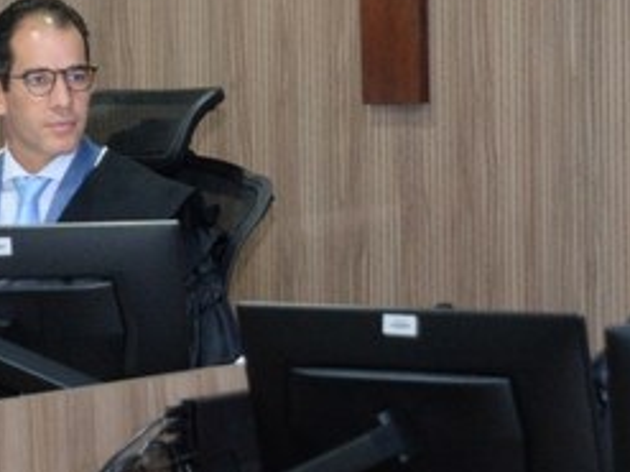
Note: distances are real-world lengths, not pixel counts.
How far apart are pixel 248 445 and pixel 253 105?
2.52m

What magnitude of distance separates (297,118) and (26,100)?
1.17m

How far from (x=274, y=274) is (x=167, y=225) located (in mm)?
2404

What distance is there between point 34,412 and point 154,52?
2903mm

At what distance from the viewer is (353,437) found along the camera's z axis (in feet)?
10.5

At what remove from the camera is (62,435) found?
3.44 m

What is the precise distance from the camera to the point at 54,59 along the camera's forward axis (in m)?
5.00

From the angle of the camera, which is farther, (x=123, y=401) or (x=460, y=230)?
(x=460, y=230)

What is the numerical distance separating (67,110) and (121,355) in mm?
1333

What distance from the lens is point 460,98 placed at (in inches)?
230

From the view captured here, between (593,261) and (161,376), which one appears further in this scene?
(593,261)

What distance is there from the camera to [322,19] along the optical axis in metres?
6.00

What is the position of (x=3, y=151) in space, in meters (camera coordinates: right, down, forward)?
(-0.62, -0.17, 5.16)

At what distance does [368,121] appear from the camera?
595 centimetres

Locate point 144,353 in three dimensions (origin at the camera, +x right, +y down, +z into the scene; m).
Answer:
(-0.24, 0.17, 3.73)

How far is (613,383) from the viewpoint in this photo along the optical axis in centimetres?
302

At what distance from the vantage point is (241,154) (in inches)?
241

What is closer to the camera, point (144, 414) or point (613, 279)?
point (144, 414)

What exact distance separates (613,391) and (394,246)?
294 centimetres

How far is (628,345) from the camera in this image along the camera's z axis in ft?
9.84

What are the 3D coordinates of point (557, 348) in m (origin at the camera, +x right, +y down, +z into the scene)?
(0.28, 0.13, 3.04)
